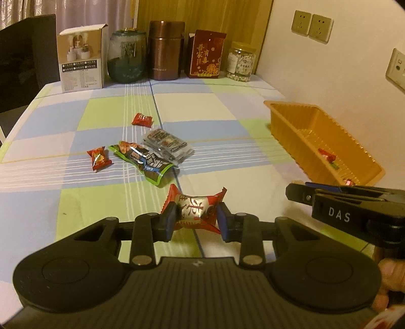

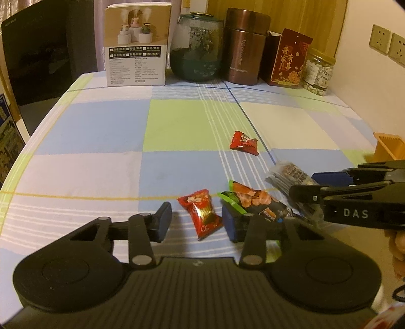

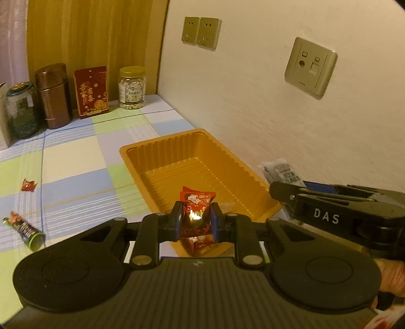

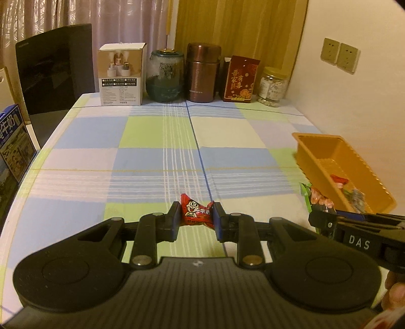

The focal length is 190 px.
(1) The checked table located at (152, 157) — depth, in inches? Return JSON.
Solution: {"result_in": 14.9}
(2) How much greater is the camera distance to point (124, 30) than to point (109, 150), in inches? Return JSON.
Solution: {"result_in": 28.3}
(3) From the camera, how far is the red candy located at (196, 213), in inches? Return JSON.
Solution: {"result_in": 5.6}
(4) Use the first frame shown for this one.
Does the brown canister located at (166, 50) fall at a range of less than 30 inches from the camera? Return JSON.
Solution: {"result": true}
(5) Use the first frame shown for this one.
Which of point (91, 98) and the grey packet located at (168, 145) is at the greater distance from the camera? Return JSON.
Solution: {"result": "point (91, 98)"}
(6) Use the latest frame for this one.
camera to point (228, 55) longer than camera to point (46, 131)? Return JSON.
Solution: {"result": false}
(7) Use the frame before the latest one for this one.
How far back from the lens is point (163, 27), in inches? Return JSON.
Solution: {"result_in": 22.6}
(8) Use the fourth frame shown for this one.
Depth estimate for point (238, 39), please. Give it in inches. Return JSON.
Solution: {"result_in": 22.5}
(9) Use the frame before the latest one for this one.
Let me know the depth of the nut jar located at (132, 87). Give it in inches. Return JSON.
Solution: {"result_in": 22.4}
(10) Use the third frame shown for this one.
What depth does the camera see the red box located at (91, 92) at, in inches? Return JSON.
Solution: {"result_in": 19.7}
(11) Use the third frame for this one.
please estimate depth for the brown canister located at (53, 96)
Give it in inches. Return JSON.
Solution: {"result_in": 16.5}
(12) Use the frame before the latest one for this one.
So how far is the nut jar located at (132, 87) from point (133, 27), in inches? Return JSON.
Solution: {"result_in": 9.1}
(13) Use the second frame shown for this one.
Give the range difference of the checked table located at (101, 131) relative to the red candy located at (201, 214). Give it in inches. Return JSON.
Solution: {"result_in": 3.6}
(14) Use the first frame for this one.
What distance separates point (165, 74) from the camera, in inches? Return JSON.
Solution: {"result_in": 21.2}
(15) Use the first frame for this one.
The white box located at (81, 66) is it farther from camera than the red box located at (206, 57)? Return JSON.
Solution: {"result": false}
